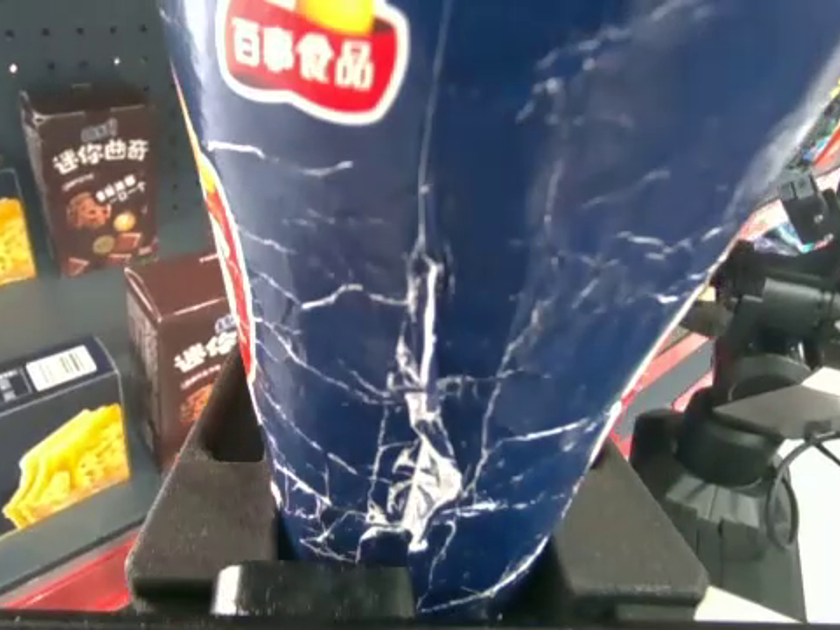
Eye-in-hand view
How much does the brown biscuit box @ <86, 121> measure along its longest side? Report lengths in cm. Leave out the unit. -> 14.6
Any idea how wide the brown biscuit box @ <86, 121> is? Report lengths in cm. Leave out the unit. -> 8.6
